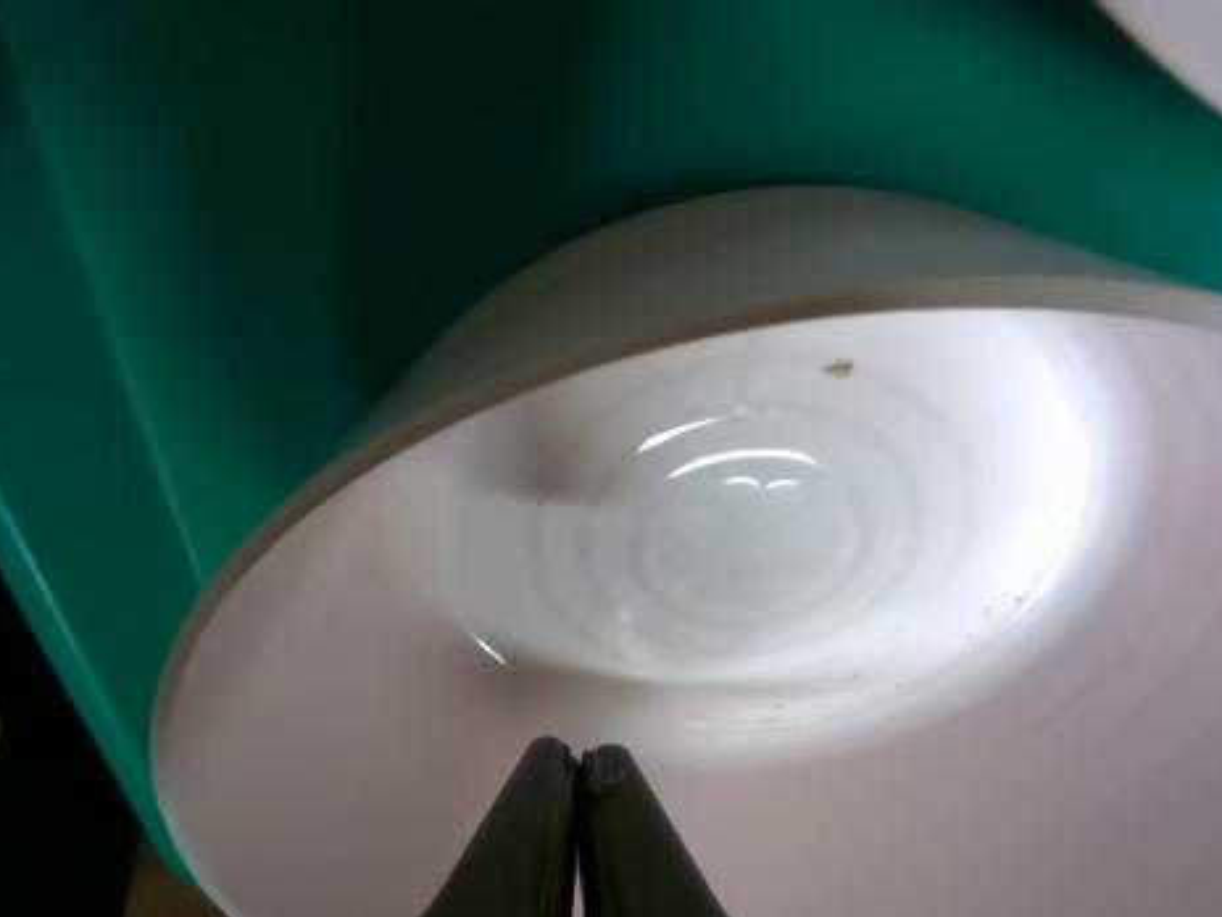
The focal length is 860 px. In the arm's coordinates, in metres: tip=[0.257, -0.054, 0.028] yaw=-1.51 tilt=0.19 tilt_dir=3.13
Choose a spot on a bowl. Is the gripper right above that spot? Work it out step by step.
Bowl: at (886, 512)
Spot straight below the gripper: (579, 584)
Error right in the image ~ 0.041 m
Error up in the image ~ 0.013 m
Image right, in the arm's axes = (cos(yaw), sin(yaw)) = (cos(-1.51), sin(-1.51)) = (0.061, -0.998)
Image up, in the arm's axes = (-sin(yaw), cos(yaw)) = (0.998, 0.061)
Move = error right * image right + error up * image up = 0.041 * (0.061, -0.998) + 0.013 * (0.998, 0.061) = (0.015, -0.040) m
Goal = tip + move = (0.257, -0.054) + (0.015, -0.040) = (0.272, -0.094) m
Distance to move = sqrt(0.015**2 + (-0.040)**2) = 0.043 m
Lined up (within 0.02 m)? 0.043 >= 0.02, so no
